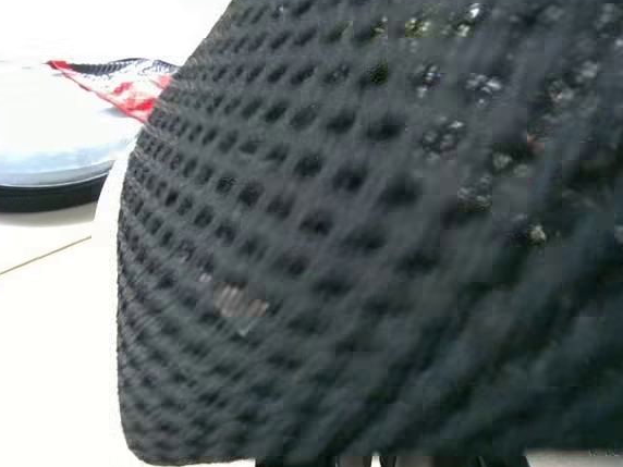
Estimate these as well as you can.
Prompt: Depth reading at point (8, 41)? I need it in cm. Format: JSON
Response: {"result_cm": 35.4}

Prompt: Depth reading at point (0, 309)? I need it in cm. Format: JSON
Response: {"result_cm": 18.6}

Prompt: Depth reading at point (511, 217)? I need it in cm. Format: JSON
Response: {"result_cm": 4.7}

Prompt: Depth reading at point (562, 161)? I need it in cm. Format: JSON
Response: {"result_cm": 4.4}

